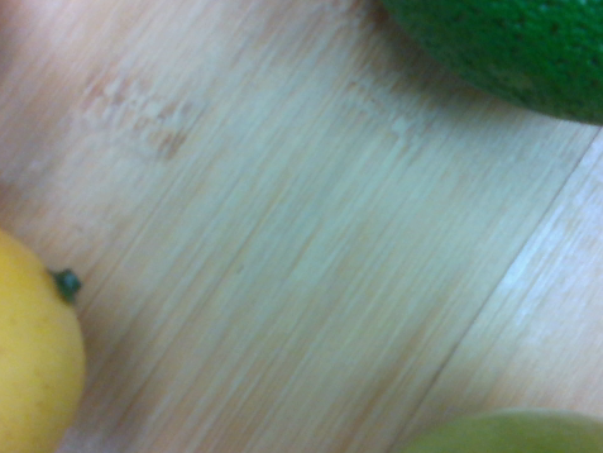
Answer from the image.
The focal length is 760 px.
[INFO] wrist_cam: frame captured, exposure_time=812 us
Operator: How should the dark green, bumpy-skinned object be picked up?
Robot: Grip it gently around its sides so it doesn't get bruised.
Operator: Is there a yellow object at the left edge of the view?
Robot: Yes, there is.
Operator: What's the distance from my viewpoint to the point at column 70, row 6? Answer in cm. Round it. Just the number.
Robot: 14
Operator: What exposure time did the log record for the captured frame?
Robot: The log recorded an exposure time of 812 us.
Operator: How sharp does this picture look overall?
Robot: Slightly soft and blurry
